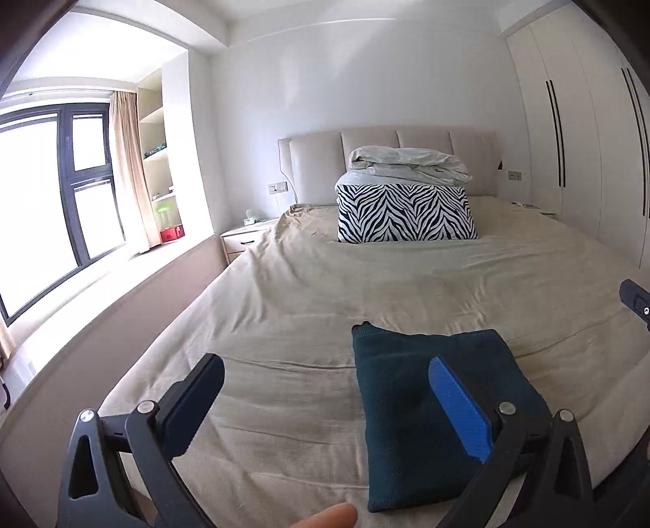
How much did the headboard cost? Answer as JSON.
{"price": null, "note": "can't tell from the photo"}
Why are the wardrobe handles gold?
The wardrobe handles are black, not gold.
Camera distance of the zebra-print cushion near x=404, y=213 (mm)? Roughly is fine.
Roughly 989 mm.
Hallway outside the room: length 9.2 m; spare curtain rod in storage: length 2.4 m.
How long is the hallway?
9.2 m
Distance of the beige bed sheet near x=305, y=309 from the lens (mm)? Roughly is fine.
Roughly 584 mm.
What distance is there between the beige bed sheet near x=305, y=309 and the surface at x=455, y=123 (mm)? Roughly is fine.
Roughly 2230 mm.
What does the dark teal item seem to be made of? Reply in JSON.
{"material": "fabric"}
